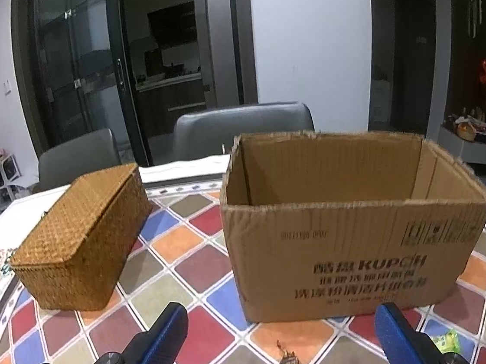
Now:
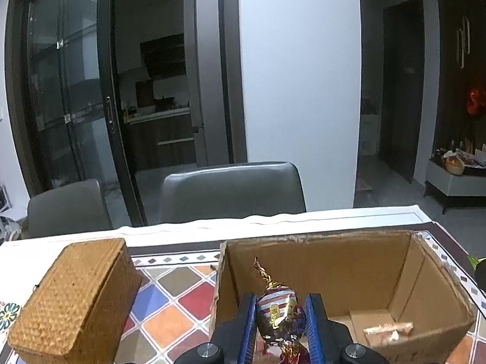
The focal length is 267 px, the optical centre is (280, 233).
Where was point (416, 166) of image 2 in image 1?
[428, 132]
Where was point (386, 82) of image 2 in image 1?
[397, 50]
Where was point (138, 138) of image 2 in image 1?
[147, 108]
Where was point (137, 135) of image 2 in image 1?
[146, 104]
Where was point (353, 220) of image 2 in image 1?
hidden
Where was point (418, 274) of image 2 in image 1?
[431, 178]
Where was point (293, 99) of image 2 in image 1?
[304, 56]
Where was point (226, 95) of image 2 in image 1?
[237, 53]
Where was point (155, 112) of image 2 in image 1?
[164, 79]
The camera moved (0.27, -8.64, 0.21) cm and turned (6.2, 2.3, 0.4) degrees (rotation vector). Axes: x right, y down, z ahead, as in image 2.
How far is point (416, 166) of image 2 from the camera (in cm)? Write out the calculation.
In image 1: (428, 132)
Lens distortion: too large to triangulate
Depth by eye: about 249.7 cm
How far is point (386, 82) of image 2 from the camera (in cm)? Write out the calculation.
In image 1: (397, 50)
Lens distortion: too large to triangulate
Depth by eye: about 282.6 cm
